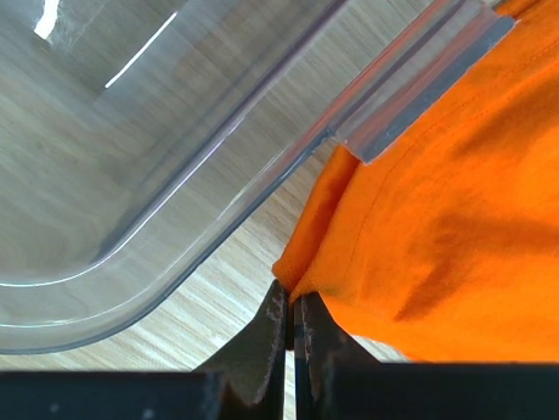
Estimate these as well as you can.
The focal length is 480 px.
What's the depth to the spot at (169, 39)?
169 mm.
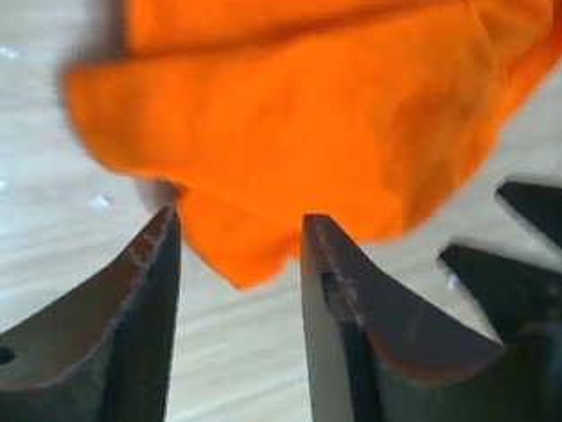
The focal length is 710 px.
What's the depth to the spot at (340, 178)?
298 mm.
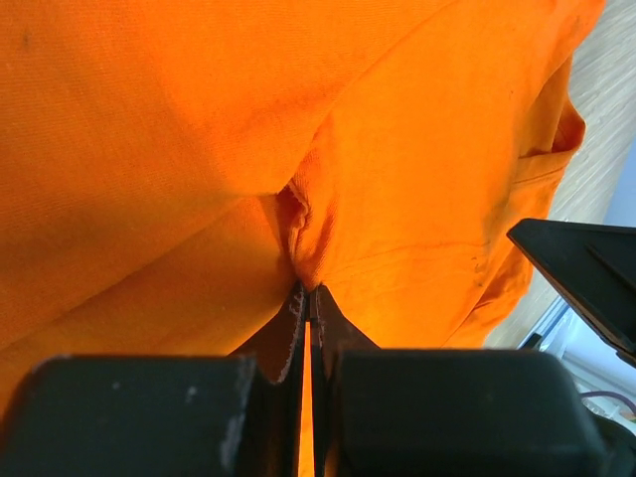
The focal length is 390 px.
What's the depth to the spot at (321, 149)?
123 mm.
